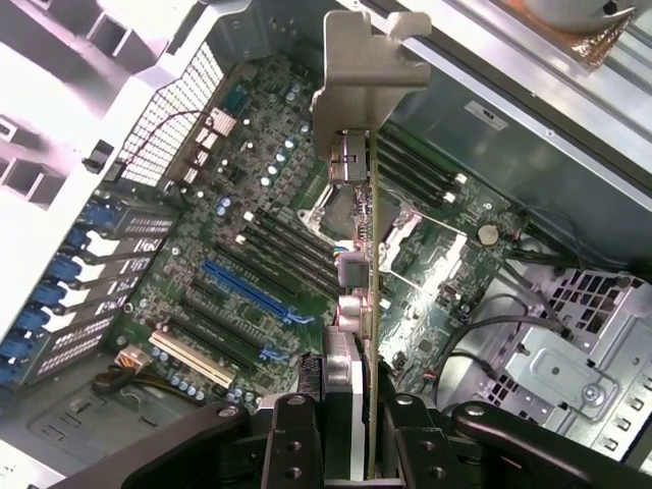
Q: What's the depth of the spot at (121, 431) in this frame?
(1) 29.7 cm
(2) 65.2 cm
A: 1
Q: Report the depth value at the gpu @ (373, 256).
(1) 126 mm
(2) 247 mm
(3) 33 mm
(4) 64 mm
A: 1
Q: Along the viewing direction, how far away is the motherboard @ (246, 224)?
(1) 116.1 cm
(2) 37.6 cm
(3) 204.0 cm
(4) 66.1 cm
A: 2
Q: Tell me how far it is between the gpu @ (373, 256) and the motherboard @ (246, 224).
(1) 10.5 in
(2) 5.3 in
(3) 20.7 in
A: 1
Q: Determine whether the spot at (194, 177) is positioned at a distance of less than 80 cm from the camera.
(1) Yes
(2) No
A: 1
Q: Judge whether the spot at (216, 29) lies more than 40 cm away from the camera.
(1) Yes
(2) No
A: 2
